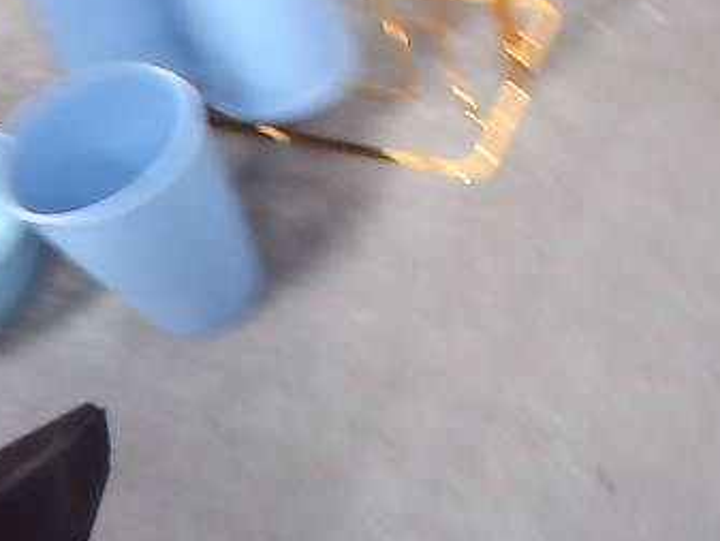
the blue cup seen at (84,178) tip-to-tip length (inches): 4.8
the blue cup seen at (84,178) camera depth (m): 0.410
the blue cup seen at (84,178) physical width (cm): 7.3
